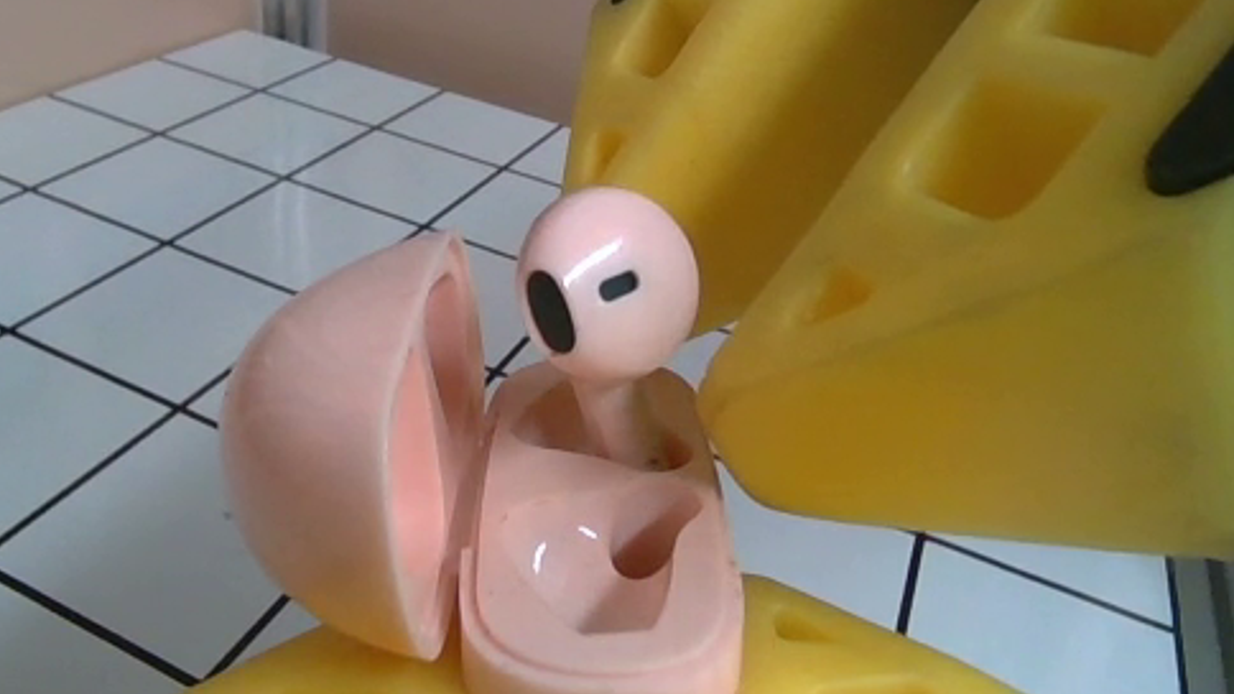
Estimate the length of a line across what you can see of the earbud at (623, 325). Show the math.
Physical span: about 1.4 cm
Endpoints: (522, 298), (682, 341)
Span in the image = sqrt((682 - 522)^2 + (341 - 298)^2) = 166 px
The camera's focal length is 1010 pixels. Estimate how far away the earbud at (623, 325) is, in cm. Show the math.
Depth = focal length * physical span / span in the image = 1010 * 1.4 / 166 = 8.5 cm
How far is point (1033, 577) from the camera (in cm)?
40.6
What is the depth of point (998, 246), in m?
0.063
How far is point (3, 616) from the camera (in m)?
0.329
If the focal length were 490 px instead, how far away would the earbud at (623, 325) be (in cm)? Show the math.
Depth = focal length * physical span / span in the image = 490 * 1.4 / 166 = 4.1 cm
